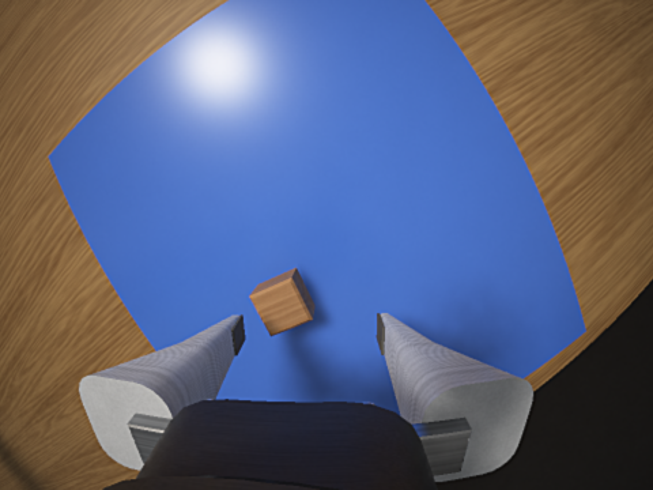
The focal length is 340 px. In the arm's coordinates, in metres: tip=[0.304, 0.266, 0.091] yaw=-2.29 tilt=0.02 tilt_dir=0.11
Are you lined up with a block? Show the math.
Block: at (283, 302)
Where the gripper would land: (314, 297)
Error right in the picture ≈ -0.014 m
Error up in the picture ≈ 0.006 m
Picture right, in the arm's axes = (cos(yaw), sin(yaw)) = (cos(-2.29), sin(-2.29)) = (-0.659, -0.752)
Picture up, in the arm's axes = (-sin(yaw), cos(yaw)) = (0.752, -0.659)
Move = error right × picture right + error up × picture up = -0.014 × (-0.659, -0.752) + 0.006 × (0.752, -0.659) = (0.014, 0.007) m
New position = tip + move = (0.304, 0.266) + (0.014, 0.007) = (0.318, 0.273) m
Distance to move = √(0.014² + 0.007²) = 0.016 m
Lined up (within 0.02 m)? 0.016 < 0.02, so yes
